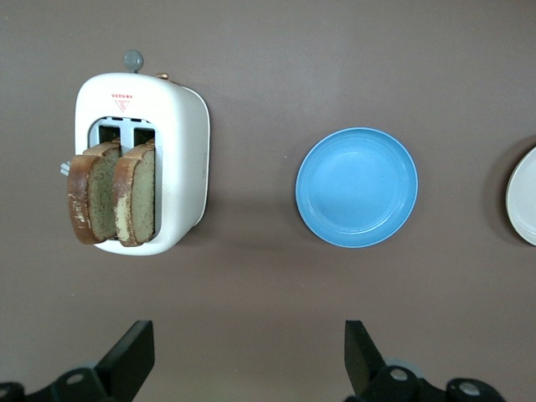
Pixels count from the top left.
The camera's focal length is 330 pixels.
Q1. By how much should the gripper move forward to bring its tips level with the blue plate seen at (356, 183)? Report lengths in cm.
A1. Estimated 38.8 centimetres.

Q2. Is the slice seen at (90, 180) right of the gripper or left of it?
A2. Left for the slice seen at (90, 180).

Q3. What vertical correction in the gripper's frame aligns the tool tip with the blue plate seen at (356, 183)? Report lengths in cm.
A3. You'd move 6.4 centimetres up.

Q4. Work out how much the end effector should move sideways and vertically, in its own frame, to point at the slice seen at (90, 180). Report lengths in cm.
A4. Shift 17.2 centimetres to the left and 7.2 centimetres up.

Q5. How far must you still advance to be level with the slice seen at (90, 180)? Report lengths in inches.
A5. Looks like 6.6 inches.

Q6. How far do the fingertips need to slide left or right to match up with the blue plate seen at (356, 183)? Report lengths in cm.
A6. That's 15.3 centimetres to the right.

